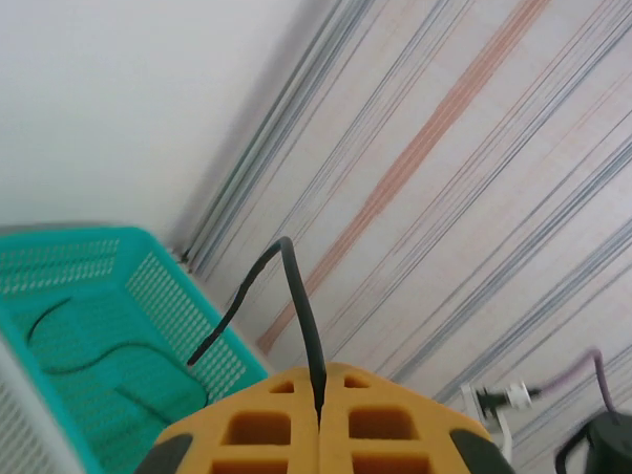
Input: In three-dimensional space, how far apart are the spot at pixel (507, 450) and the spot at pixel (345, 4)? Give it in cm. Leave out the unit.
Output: 66.2
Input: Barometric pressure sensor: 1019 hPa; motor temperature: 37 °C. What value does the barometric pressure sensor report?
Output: The barometric pressure sensor reports 1019 hPa.
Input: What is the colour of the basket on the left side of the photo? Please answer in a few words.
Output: Teal green
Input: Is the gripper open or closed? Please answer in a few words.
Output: It is closed.
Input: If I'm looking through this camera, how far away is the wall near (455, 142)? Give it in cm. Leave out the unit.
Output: 63.4
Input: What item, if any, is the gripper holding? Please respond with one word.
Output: Cable
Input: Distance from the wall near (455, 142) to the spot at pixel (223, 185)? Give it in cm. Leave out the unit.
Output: 44.9
